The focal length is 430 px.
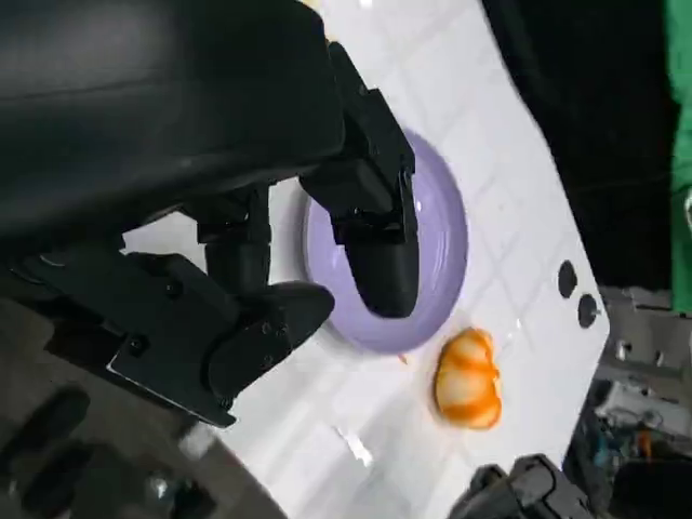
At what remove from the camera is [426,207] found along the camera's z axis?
0.42 meters

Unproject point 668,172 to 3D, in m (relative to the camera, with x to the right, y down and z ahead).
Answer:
(0.573, -0.161, 0.761)

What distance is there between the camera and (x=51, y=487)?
78.2cm

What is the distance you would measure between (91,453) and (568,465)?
107.4 cm

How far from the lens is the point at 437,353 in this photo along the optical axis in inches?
17.25

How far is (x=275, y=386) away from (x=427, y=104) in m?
0.31

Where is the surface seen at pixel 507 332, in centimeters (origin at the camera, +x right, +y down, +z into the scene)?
(19.2, 8.8, 52.5)

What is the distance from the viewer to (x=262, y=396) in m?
0.31

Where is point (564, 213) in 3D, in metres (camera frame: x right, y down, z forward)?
(0.317, -0.071, 0.631)

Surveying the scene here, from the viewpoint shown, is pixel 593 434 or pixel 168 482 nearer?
pixel 168 482

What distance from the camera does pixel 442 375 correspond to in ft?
1.40

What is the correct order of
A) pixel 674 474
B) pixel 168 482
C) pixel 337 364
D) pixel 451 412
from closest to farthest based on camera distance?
pixel 337 364 < pixel 451 412 < pixel 168 482 < pixel 674 474

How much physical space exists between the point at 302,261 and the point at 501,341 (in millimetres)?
302

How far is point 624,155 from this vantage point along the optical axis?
78.9cm

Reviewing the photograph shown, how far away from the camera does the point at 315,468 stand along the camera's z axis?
0.34 m

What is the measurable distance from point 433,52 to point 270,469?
0.42 metres

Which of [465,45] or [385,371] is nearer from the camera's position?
[385,371]

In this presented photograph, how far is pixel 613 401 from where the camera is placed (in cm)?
210.3

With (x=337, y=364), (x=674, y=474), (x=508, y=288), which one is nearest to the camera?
(x=337, y=364)

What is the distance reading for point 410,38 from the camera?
1.374ft

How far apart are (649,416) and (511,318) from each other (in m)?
2.02

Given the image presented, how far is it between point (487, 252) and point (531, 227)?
0.11 meters
